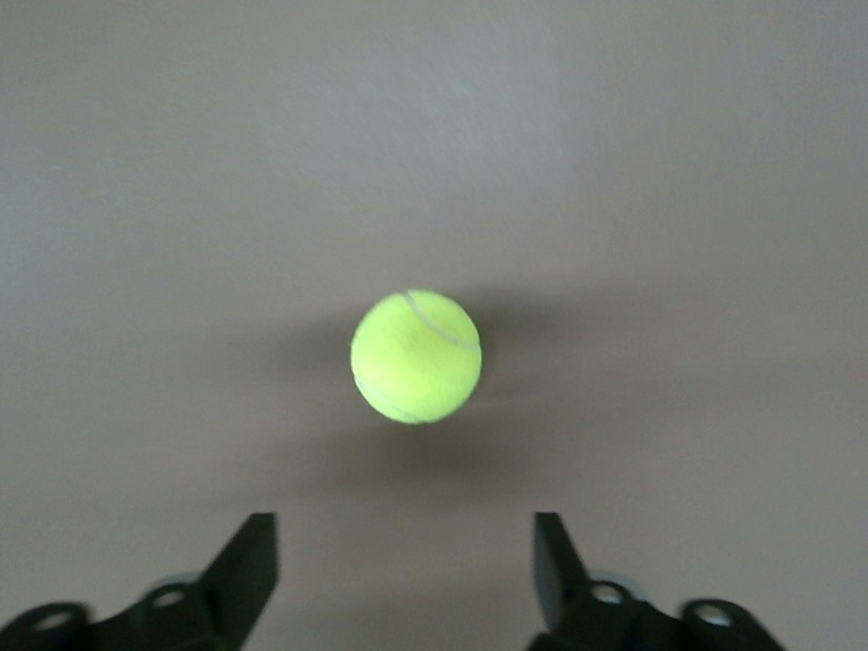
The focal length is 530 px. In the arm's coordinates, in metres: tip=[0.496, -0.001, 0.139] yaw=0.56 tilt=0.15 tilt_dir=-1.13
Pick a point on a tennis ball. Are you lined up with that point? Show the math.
Tennis ball: pixel (414, 351)
Where the gripper would land: (420, 413)
Error right in the image ~ -0.002 m
Error up in the image ~ 0.031 m
Image right, in the arm's axes = (cos(yaw), sin(yaw)) = (cos(0.56), sin(0.56)) = (0.847, 0.531)
Image up, in the arm's axes = (-sin(yaw), cos(yaw)) = (-0.531, 0.847)
Move = error right * image right + error up * image up = -0.002 * (0.847, 0.531) + 0.031 * (-0.531, 0.847) = (-0.018, 0.025) m
New position = tip + move = (0.496, -0.001) + (-0.018, 0.025) = (0.478, 0.024) m
Length of the move = sqrt((-0.018)**2 + 0.025**2) = 0.031 m
Lined up (within 0.02 m)? 0.031 >= 0.02, so no
